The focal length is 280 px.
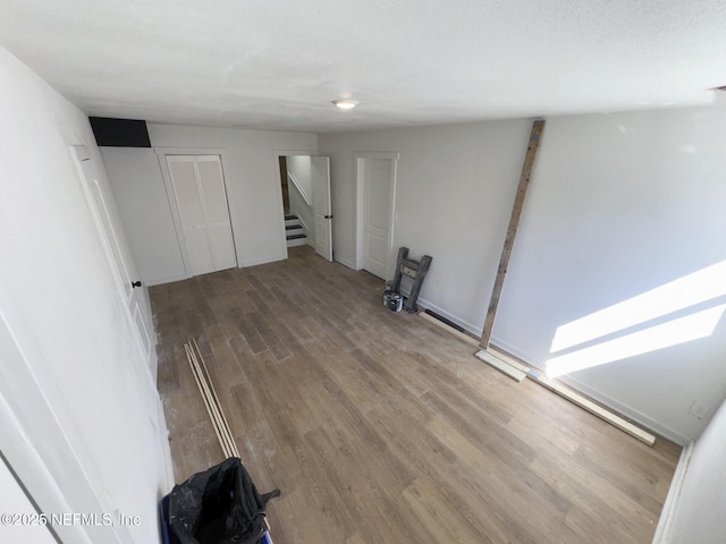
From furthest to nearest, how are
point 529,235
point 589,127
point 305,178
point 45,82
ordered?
point 305,178
point 529,235
point 589,127
point 45,82

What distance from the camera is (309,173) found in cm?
588

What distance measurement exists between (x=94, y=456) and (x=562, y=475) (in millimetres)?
2511

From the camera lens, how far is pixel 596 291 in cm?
230

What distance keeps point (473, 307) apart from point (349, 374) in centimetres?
164

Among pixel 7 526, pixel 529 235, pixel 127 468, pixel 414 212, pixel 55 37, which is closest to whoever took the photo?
pixel 7 526

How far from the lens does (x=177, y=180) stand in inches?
163

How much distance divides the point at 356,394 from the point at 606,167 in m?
2.66

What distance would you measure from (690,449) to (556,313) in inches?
46.8

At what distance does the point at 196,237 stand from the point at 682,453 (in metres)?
5.88

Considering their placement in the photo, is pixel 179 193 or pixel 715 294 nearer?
pixel 715 294

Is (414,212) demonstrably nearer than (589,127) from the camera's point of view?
No

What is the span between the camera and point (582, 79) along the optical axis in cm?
117

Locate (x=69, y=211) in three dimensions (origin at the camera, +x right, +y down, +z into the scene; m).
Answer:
(-1.32, -0.27, 1.27)

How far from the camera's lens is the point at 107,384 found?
1.04 metres

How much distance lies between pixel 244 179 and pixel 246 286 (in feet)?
5.78

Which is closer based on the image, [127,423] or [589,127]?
[127,423]

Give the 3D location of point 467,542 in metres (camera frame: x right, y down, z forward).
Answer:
(0.58, 1.49, 1.56)

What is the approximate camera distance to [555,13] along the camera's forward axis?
0.64m

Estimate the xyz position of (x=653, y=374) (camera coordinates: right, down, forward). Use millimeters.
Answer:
(2204, 778, 2141)

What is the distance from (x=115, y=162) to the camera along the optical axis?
366 centimetres

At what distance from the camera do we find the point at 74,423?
69 centimetres

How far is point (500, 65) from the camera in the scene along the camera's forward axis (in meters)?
1.01
